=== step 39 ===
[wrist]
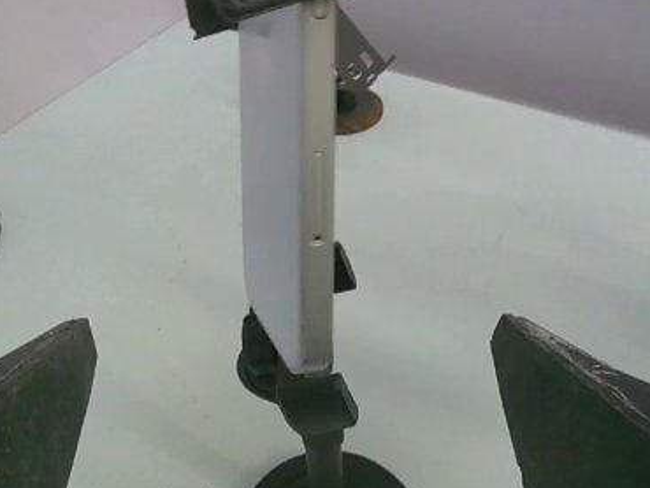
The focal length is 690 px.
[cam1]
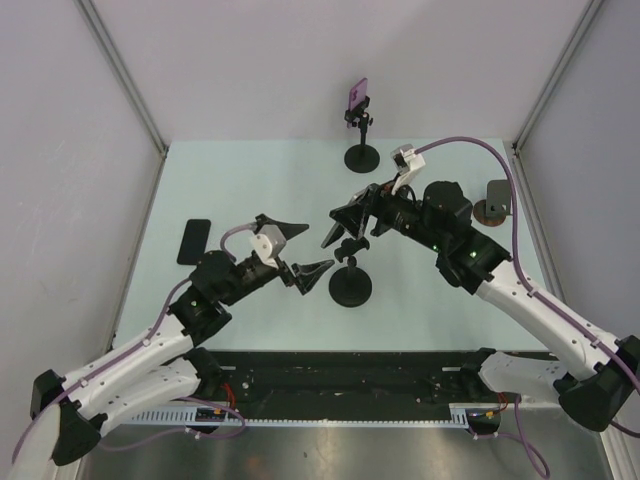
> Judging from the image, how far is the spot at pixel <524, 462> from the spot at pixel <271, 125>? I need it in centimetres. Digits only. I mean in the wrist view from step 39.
9.3
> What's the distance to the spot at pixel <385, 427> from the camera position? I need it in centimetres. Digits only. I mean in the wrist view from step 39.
47.2
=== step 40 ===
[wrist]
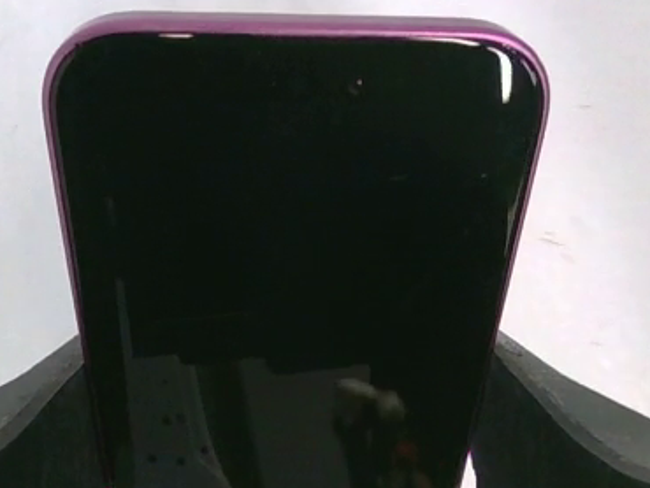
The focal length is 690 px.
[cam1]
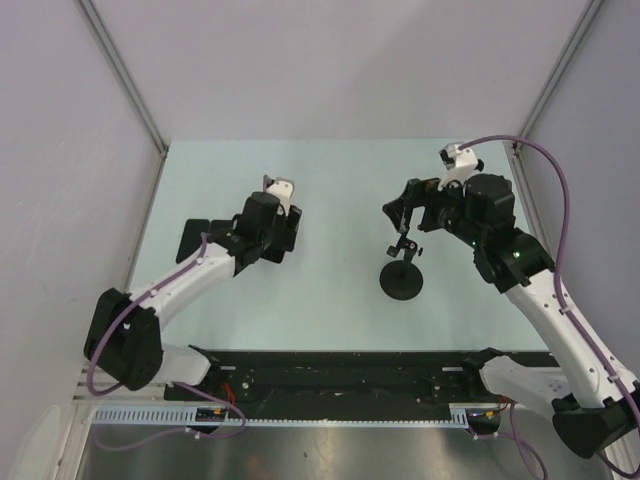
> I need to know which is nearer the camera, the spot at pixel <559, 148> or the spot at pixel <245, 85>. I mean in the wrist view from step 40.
spot at pixel <245, 85>
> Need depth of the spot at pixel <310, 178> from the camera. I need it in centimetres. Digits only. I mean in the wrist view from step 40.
9.9
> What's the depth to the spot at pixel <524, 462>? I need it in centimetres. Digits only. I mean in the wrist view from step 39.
14.1
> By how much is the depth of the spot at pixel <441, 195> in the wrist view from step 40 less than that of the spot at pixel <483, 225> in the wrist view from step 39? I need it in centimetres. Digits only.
52.2
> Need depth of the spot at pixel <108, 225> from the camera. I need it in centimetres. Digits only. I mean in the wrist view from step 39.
64.1
